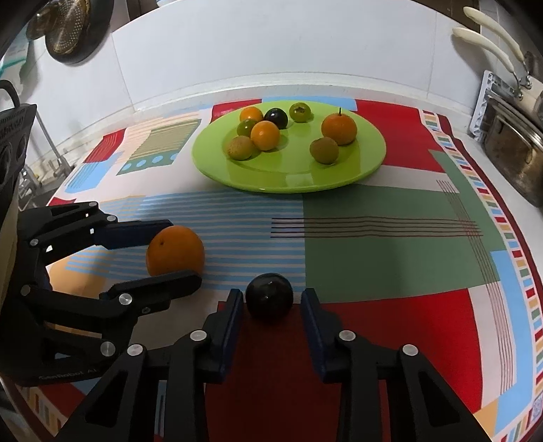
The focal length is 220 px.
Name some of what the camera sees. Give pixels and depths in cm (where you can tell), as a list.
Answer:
- colourful mat (392, 240): 14.8 cm
- green plate (289, 174): 19.6 cm
- small dark round fruit (268, 298): 10.6 cm
- orange (176, 250): 11.9 cm
- colander (71, 25)

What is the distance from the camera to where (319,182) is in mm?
169

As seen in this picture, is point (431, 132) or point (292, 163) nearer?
point (292, 163)

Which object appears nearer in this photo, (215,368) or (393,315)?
(215,368)

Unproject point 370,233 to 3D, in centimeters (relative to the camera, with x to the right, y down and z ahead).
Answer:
(7.6, 0.9, 15.5)

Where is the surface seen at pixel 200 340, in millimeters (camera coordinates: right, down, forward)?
(-26, 44, 68)

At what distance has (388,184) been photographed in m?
0.19

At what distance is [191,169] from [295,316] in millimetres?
195

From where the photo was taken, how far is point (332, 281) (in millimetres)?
133

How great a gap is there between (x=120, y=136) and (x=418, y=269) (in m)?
0.53

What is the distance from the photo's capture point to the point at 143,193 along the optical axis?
8.52 inches

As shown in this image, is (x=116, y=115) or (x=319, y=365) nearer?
(x=319, y=365)

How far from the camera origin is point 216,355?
0.07m

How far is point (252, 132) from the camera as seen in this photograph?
0.726 ft

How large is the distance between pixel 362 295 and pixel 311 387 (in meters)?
0.07

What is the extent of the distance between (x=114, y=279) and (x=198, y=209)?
0.10m

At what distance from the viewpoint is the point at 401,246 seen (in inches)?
5.67

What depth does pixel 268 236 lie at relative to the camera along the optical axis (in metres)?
0.16
